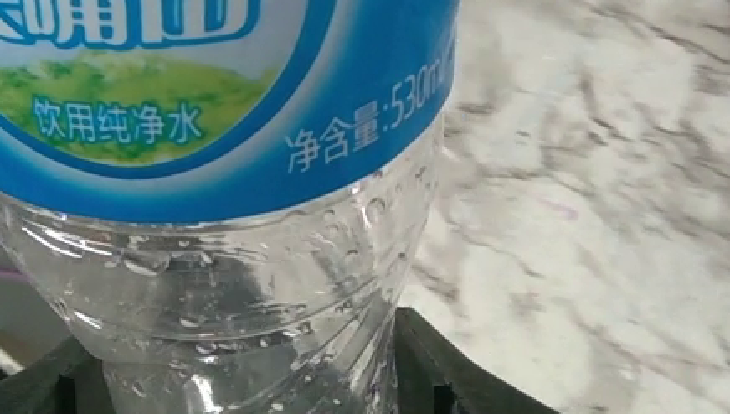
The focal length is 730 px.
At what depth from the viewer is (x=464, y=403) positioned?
3.69 inches

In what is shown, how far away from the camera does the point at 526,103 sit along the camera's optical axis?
0.311 metres

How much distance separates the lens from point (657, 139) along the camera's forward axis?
283mm

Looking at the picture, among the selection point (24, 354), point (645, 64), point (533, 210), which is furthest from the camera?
point (24, 354)

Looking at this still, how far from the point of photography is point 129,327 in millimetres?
106

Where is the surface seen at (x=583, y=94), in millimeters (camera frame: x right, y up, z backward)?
(84, 44, -295)

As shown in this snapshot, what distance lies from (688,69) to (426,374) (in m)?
0.203

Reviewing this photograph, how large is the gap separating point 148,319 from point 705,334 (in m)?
0.258

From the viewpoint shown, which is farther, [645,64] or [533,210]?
[533,210]

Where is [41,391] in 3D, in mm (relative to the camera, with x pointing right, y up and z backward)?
(-43, -24, -91)

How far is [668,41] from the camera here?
26.8 cm

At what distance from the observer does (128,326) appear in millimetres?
105

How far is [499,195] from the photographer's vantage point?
33.6 cm

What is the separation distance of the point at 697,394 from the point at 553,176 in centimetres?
10.7

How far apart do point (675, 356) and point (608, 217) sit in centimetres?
6.4

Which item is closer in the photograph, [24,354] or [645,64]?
[645,64]

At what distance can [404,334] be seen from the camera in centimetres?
13.0

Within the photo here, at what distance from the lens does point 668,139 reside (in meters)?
0.281

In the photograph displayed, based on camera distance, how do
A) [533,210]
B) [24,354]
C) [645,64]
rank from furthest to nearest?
[24,354] > [533,210] > [645,64]

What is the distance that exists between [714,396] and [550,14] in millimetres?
167

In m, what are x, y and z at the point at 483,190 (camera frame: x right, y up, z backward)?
(0.053, 0.007, -0.340)

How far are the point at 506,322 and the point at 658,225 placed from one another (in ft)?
0.305
